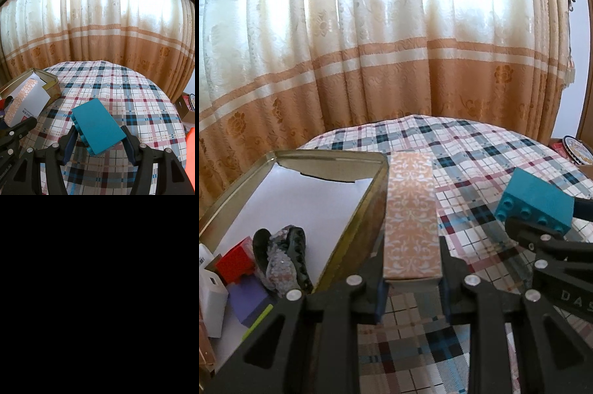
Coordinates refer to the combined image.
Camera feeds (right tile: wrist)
Question: How wide is the narrow patterned box at (412, 216), so I know how far to open the claw?
a) 3.7 cm
b) 2.5 cm
Answer: b

Question: Tell me the distance from the viewpoint to the narrow patterned box at (412, 216).
a) 16.0 cm
b) 26.7 cm
c) 5.7 cm
d) 9.6 cm
Answer: d

